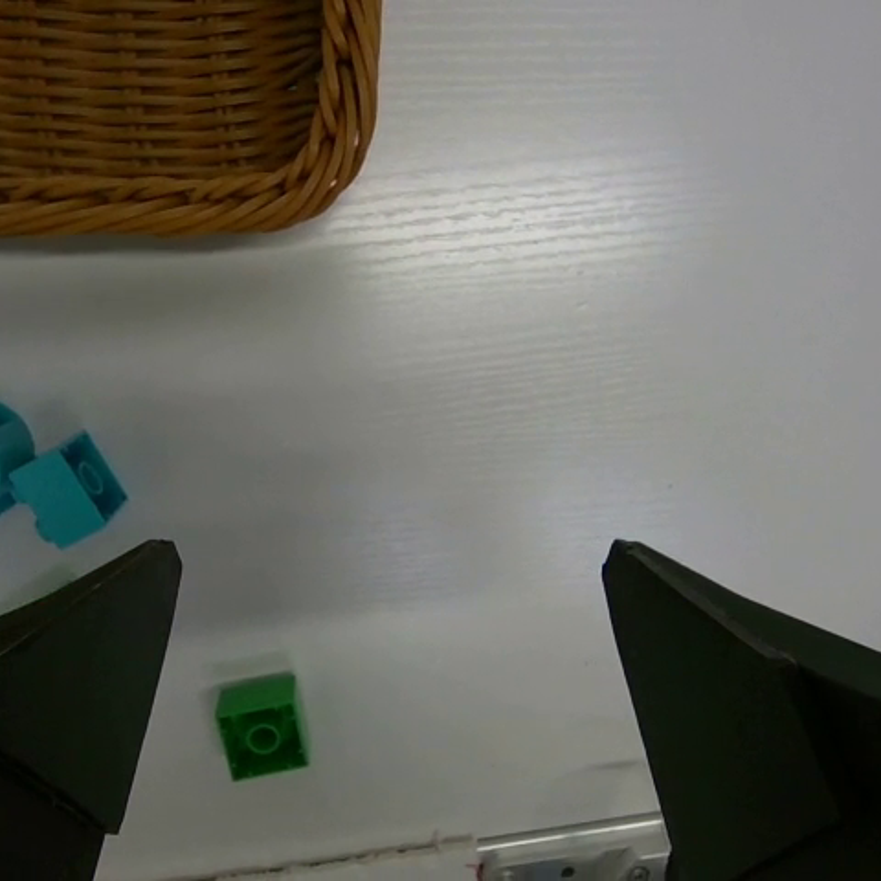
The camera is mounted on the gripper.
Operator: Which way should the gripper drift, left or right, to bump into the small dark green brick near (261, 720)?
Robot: left
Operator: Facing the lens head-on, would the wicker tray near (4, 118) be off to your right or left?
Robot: right
